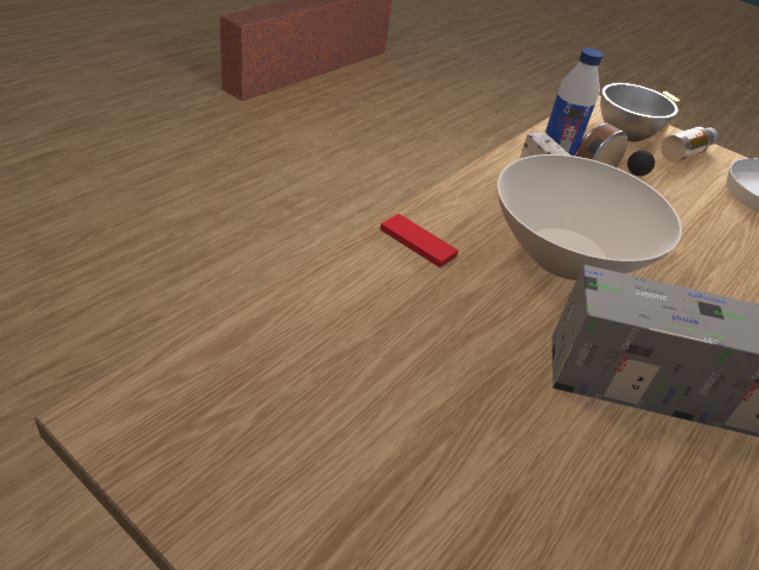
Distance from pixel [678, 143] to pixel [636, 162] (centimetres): 11.1
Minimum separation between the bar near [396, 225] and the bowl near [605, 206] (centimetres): 6.6
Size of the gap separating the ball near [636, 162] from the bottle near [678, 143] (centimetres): 7.3
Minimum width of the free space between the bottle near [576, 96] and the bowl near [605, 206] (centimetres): 12.4
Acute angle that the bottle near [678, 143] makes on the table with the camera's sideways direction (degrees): 35
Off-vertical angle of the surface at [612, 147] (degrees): 1
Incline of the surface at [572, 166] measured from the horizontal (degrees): 66
